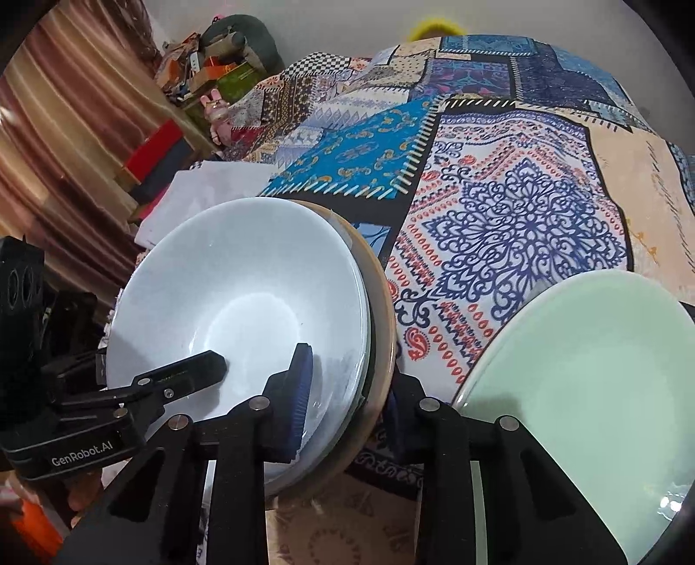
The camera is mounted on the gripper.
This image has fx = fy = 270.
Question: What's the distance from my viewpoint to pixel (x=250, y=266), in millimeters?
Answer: 153 mm

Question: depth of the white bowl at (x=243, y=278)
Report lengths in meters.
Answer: 0.156 m

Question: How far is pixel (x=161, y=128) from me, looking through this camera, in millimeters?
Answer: 662 mm

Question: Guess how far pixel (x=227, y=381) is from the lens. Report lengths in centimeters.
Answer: 13.7 cm

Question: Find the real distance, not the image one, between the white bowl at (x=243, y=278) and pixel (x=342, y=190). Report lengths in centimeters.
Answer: 11.3 cm

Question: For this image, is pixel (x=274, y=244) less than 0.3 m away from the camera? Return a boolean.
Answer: True

